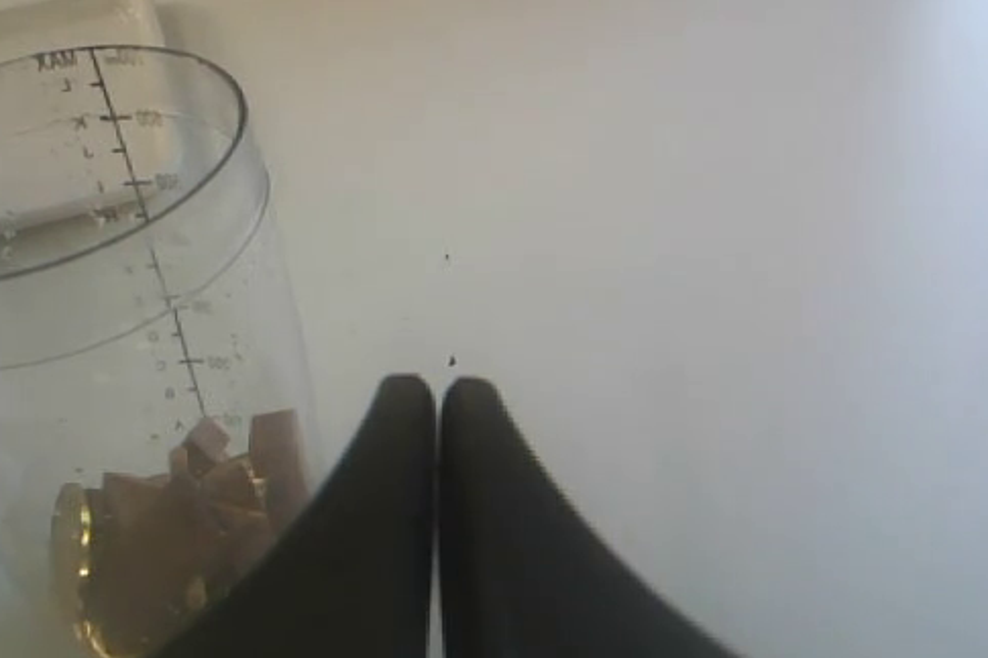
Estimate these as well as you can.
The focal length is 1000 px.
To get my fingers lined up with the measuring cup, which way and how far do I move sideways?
About 7.0 cm to the left.
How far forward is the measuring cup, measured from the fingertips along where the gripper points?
About 8.2 cm along the axis.
